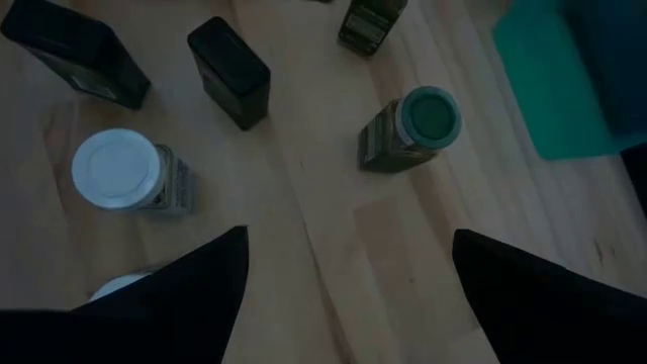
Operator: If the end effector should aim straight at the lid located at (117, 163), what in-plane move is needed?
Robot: Left: 12 centimetres and up: 0 centimetres
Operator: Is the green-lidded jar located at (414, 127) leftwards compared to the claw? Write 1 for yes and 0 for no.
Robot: 0
